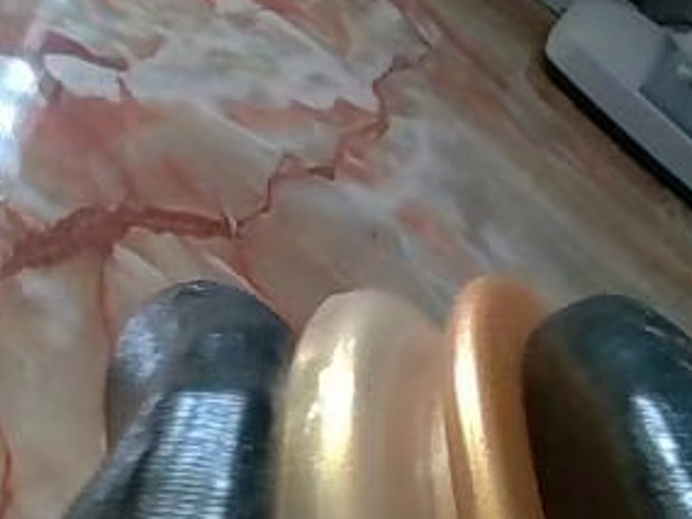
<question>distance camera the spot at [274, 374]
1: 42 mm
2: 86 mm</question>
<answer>2: 86 mm</answer>
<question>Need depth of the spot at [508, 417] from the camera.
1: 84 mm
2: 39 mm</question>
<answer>1: 84 mm</answer>
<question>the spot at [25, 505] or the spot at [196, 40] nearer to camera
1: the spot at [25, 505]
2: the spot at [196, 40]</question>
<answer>1: the spot at [25, 505]</answer>
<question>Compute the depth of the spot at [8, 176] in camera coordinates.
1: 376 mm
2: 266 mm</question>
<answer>2: 266 mm</answer>
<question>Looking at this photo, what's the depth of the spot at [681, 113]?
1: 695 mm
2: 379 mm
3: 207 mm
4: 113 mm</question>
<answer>1: 695 mm</answer>
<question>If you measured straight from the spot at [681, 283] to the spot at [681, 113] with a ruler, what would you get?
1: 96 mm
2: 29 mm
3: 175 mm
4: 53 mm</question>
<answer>3: 175 mm</answer>
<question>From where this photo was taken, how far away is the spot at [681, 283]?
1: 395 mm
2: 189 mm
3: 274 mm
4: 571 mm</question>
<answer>4: 571 mm</answer>
